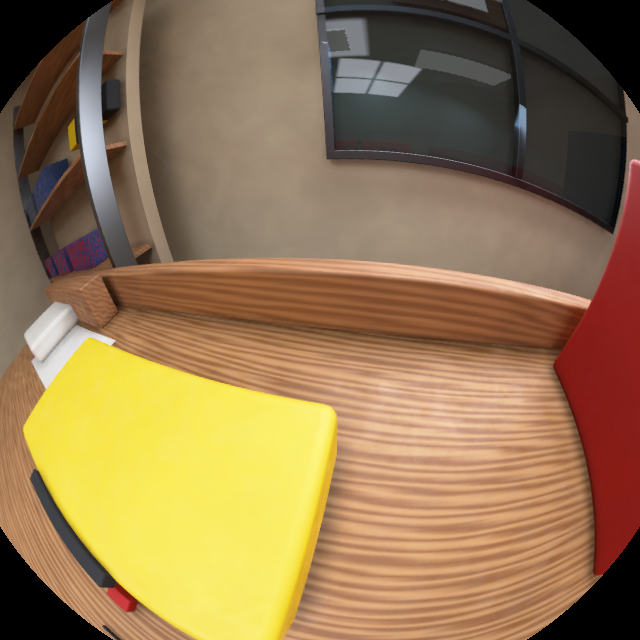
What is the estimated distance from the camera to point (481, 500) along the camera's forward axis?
24.8cm

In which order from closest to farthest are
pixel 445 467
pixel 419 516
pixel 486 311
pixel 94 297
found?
pixel 419 516
pixel 445 467
pixel 486 311
pixel 94 297

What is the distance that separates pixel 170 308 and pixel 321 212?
0.97m

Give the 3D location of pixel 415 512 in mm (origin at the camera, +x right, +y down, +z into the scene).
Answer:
(160, 322, 265)

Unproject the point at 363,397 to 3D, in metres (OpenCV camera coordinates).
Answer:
(0.092, 0.165, 0.463)

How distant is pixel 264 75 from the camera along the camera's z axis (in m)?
0.73

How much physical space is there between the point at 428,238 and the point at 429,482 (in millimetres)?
1271

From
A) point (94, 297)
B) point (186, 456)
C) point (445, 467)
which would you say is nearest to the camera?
point (186, 456)

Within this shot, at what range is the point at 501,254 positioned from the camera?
1112 millimetres

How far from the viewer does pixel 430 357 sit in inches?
20.94

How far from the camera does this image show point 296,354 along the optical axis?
1.875 feet

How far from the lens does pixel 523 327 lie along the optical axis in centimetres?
47.4

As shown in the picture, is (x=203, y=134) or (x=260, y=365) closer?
(x=260, y=365)

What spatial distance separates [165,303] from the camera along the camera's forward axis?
72.9 centimetres

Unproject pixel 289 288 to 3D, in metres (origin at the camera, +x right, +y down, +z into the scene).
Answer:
(-0.077, -0.080, 0.573)

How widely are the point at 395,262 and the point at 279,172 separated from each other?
89.6cm

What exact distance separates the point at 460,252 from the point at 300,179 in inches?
41.65

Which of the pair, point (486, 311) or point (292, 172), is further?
point (292, 172)

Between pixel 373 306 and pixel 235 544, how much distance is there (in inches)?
20.95

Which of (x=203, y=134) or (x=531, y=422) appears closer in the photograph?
(x=531, y=422)

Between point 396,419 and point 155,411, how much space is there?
426 millimetres

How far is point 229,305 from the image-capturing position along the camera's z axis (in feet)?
2.16

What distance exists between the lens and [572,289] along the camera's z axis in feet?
3.35
